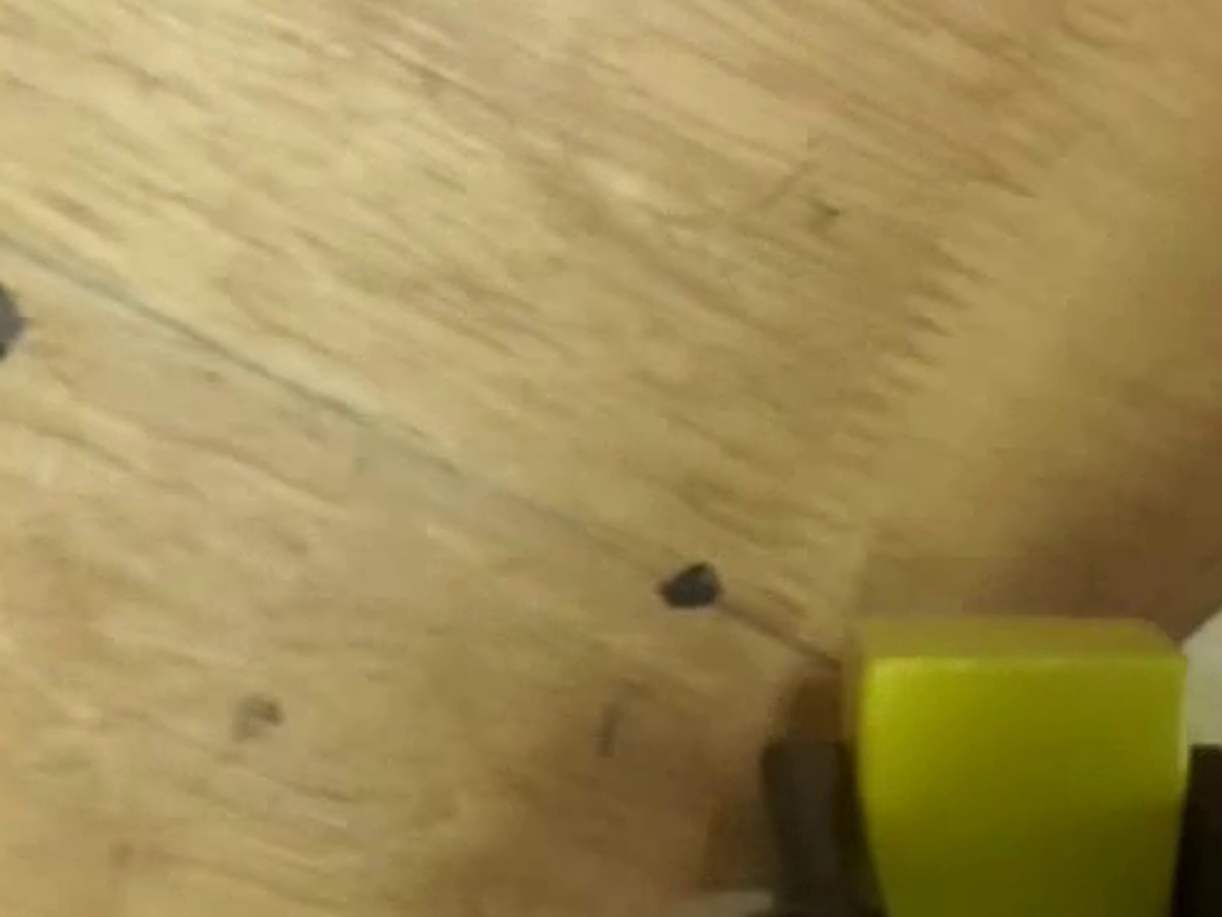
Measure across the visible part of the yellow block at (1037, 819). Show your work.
Physical size ≈ 2.7 cm
Edges: (863, 819), (1178, 819)
Apparent size = 1178 - 863 = 315 px
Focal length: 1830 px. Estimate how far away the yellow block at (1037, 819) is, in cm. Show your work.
Depth = focal length * physical size / apparent size = 1830 * 2.7 / 315 = 15.7 cm
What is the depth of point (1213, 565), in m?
0.191
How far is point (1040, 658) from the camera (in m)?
0.154
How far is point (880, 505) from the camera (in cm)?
18.9
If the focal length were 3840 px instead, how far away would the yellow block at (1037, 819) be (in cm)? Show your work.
Depth = focal length * physical size / apparent size = 3840 * 2.7 / 315 = 32.9 cm
